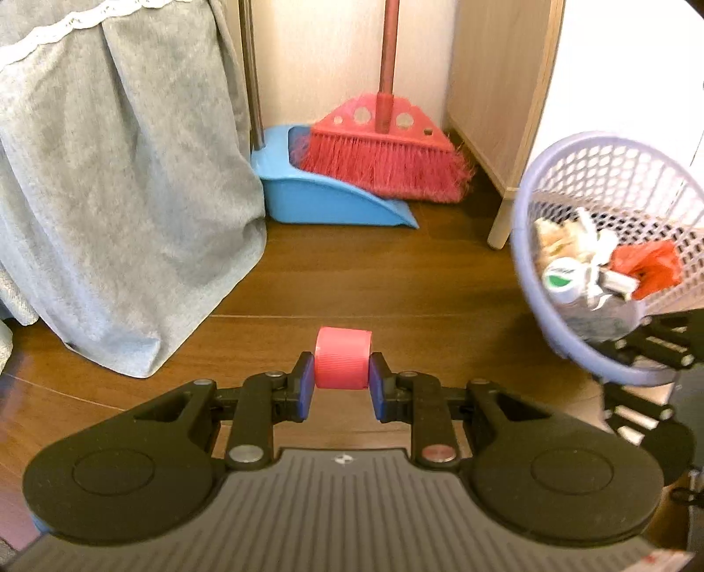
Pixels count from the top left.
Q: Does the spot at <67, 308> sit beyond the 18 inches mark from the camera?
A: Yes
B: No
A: B
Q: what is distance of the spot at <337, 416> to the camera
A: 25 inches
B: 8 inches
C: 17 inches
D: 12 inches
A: D
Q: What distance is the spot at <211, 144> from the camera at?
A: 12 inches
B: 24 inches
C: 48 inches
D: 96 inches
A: A
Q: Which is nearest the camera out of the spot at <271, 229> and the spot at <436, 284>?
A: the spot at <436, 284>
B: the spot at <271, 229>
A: A
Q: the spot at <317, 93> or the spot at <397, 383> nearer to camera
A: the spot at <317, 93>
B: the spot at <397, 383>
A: B
